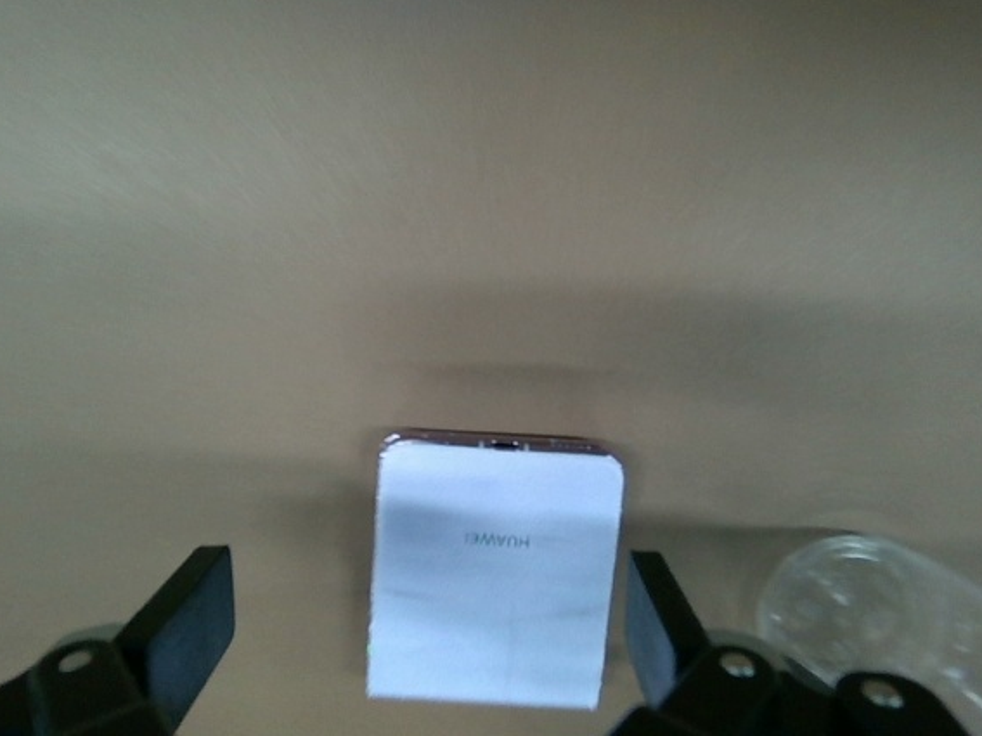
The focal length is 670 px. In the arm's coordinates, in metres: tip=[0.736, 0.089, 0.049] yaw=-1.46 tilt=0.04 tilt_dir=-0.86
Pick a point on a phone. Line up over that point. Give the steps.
Phone: pixel (497, 523)
Going straight down, the gripper lands at: (439, 509)
Offset right in the image ~ 0.018 m
Offset up in the image ~ -0.005 m
Image right, in the arm's axes = (cos(yaw), sin(yaw)) = (cos(-1.46), sin(-1.46)) = (0.111, -0.994)
Image up, in the arm's axes = (-sin(yaw), cos(yaw)) = (0.994, 0.111)
Move = offset right * image right + offset up * image up = 0.018 * (0.111, -0.994) + (-0.005) * (0.994, 0.111) = (-0.003, -0.018) m
Target = tip + move = (0.736, 0.089) + (-0.003, -0.018) = (0.733, 0.071) m
Distance to move = sqrt((-0.003)**2 + (-0.018)**2) = 0.018 m
Lined up before the move (within 0.02 m)? 0.018 < 0.02, so yes
